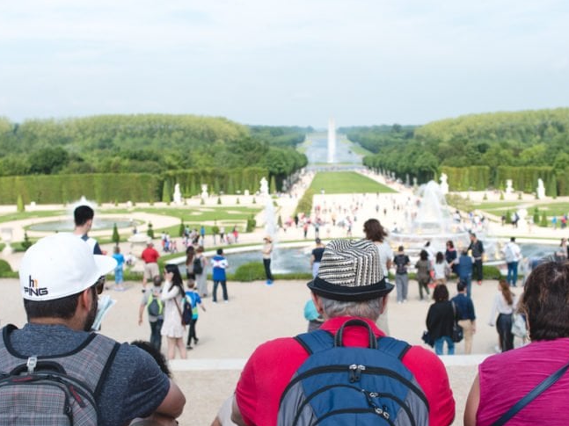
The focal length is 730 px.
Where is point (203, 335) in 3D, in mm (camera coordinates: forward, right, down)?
(12831, -1431, 2161)

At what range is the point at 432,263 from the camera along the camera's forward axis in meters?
19.2

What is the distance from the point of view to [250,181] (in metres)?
67.4

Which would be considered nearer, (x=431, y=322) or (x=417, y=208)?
(x=431, y=322)

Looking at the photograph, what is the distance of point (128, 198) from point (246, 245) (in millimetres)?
31810

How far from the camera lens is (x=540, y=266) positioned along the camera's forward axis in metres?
2.81

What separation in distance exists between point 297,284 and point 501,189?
48181 mm

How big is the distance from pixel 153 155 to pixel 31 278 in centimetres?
7157

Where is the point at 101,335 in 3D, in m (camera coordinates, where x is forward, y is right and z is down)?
(2.35, -0.59, 0.40)

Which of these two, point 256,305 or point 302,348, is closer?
point 302,348

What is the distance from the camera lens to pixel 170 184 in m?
62.5

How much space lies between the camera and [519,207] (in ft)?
149

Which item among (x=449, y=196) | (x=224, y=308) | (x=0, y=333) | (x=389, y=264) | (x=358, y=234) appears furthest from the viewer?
(x=449, y=196)

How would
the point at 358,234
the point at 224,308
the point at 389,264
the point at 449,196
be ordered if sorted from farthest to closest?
the point at 449,196, the point at 358,234, the point at 224,308, the point at 389,264

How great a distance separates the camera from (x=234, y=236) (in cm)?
3206

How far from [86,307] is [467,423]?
1.43 m

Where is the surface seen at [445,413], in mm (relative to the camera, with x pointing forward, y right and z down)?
(2395, 527, 657)

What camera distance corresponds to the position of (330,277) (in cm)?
255

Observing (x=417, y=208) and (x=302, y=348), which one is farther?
(x=417, y=208)

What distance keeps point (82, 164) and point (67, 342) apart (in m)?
65.5

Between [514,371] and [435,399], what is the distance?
380 mm

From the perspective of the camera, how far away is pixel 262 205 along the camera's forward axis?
177 feet

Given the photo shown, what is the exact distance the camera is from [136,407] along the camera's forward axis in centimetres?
233
